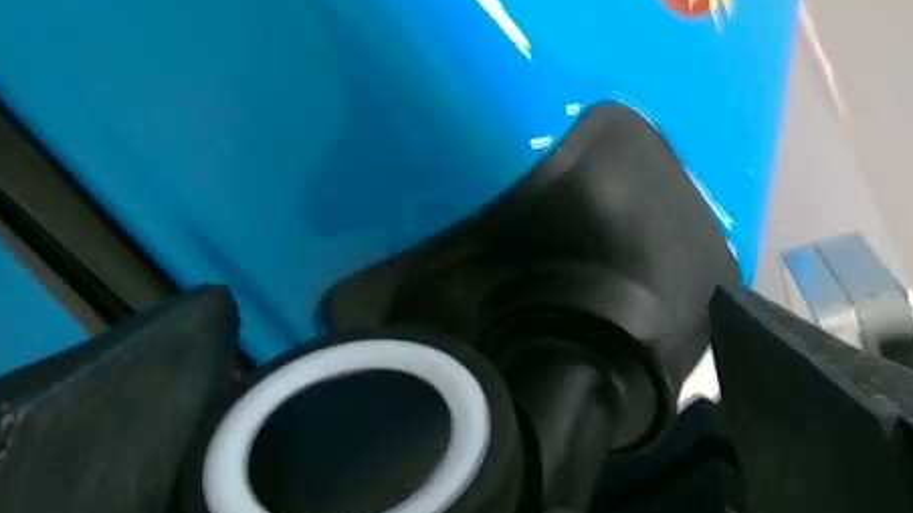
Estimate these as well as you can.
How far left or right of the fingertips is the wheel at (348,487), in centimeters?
left by 1.6
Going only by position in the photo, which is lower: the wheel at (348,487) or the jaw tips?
the wheel at (348,487)
